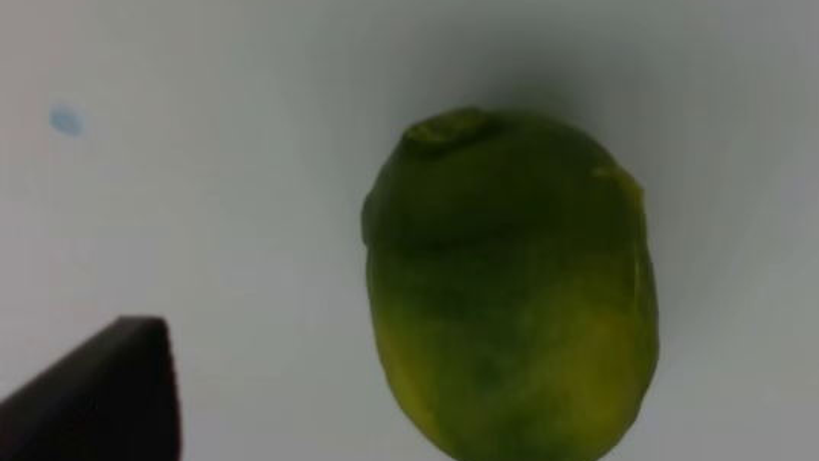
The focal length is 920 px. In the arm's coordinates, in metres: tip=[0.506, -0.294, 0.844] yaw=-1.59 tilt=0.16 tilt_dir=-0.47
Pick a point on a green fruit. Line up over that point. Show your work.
Green fruit: at (510, 277)
Where the gripper would land: (488, 206)
Gap right in the image ≈ 0.003 m
Gap up in the image ≈ -0.012 m
Image right, in the arm's axes = (cos(yaw), sin(yaw)) = (cos(-1.59), sin(-1.59)) = (-0.019, -1.000)
Image up, in the arm's axes = (-sin(yaw), cos(yaw)) = (1.000, -0.019)
Move = gap right × image right + gap up × image up = 0.003 × (-0.019, -1.000) + (-0.012) × (1.000, -0.019) = (-0.012, -0.003) m
Goal = tip + move = (0.506, -0.294) + (-0.012, -0.003) = (0.494, -0.297) m
Length of the move = √((-0.012)² + (-0.003)²) = 0.012 m
Lined up before moving (within 0.02 m)? 0.012 < 0.02, so yes
